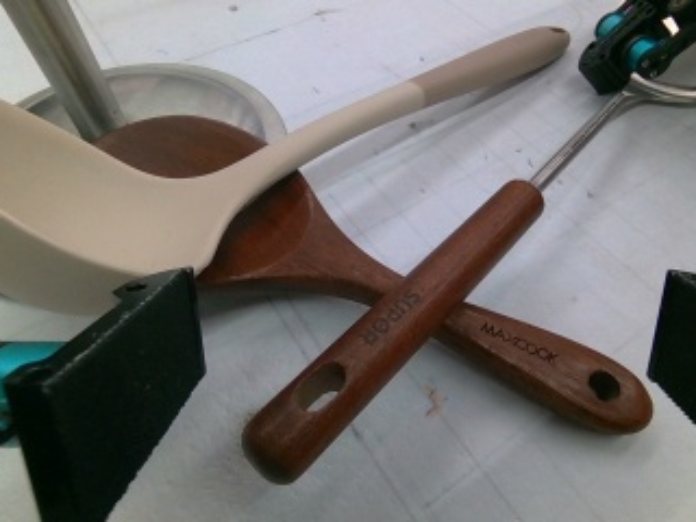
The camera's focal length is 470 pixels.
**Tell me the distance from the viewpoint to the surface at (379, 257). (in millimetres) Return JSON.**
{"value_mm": 188}

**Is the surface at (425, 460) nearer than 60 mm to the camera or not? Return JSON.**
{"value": false}

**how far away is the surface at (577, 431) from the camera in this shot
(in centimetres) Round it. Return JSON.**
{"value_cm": 15}

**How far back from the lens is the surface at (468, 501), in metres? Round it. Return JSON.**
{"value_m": 0.14}

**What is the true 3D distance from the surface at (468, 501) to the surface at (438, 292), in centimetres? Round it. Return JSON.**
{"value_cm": 6}

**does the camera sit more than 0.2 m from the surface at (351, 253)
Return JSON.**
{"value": false}

